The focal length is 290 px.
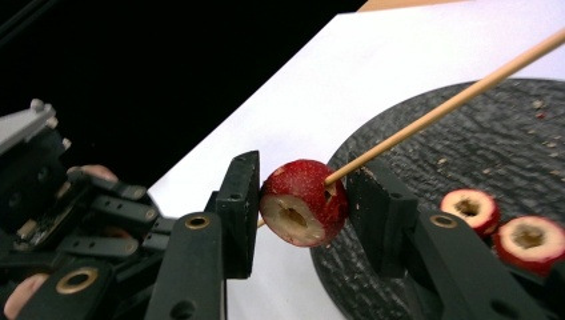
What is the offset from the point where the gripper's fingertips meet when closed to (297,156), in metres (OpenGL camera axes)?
(0.010, 0.010, -0.225)

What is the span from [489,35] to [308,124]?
209 millimetres

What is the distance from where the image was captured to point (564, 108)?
0.182 meters

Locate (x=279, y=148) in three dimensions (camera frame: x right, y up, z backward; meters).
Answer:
(-0.004, 0.014, -0.369)

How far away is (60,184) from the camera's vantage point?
0.180m

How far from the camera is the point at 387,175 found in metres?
0.080

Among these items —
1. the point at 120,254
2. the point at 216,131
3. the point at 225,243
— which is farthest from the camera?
the point at 216,131

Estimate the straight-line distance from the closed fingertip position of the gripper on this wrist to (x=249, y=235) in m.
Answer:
0.042

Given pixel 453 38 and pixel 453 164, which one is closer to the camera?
pixel 453 164

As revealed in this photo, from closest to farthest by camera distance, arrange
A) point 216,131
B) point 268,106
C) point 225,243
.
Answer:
point 225,243 → point 268,106 → point 216,131

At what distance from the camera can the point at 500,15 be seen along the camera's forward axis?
0.301m

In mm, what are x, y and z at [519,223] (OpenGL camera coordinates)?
(120, -32, -145)

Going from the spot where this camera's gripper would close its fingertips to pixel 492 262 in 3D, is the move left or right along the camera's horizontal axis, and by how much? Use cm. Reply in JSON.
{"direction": "right", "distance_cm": 3.0}

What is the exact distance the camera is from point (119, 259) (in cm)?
15.6

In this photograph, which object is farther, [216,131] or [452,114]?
[216,131]

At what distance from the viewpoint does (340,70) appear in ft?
1.368

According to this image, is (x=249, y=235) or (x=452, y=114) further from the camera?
(x=452, y=114)

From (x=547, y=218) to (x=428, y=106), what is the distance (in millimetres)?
119

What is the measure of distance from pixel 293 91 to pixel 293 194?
38.8 cm

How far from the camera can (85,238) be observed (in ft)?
0.546

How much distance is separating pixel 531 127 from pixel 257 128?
32.1cm

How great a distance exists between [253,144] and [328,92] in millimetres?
126

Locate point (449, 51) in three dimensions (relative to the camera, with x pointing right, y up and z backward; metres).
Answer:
(0.180, 0.116, -0.309)

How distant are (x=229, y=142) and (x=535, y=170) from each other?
375 mm

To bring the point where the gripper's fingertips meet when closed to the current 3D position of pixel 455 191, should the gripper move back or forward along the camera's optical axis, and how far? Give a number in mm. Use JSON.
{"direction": "forward", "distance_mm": 65}

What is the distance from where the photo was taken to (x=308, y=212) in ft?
0.284

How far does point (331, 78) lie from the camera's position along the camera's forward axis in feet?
1.366
